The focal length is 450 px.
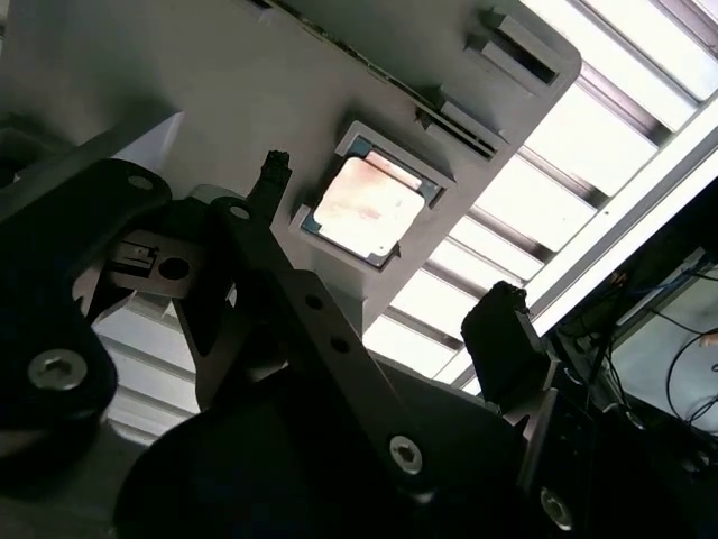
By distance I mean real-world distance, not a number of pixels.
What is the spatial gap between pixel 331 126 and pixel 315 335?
150mm

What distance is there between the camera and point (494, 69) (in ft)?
0.627

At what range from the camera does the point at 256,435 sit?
0.065 meters

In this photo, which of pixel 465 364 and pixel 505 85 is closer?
pixel 505 85

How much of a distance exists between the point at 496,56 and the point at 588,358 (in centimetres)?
129.3

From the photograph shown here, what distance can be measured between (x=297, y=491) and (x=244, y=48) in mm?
184

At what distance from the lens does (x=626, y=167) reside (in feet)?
0.729

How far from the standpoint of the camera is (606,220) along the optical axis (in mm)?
238

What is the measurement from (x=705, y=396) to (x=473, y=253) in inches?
59.68

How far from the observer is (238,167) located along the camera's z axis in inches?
8.57

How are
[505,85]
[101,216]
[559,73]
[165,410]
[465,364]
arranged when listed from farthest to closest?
[165,410]
[465,364]
[505,85]
[559,73]
[101,216]

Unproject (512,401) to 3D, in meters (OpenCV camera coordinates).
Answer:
(0.042, 0.036, 0.120)

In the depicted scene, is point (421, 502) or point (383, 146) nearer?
point (421, 502)

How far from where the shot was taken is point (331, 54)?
0.190 meters

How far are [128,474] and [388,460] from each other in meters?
0.033

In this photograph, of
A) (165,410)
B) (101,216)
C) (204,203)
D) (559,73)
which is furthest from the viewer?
(165,410)

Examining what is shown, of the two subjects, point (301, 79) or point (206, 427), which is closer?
point (206, 427)

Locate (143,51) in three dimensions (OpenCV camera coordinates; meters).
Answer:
(-0.092, -0.093, 0.190)

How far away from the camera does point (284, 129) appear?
0.207 meters

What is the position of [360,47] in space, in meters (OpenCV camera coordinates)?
(0.002, -0.093, 0.188)

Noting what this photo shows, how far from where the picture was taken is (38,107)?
0.669 feet

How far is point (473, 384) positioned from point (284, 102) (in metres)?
0.217

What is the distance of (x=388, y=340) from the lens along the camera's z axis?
287mm
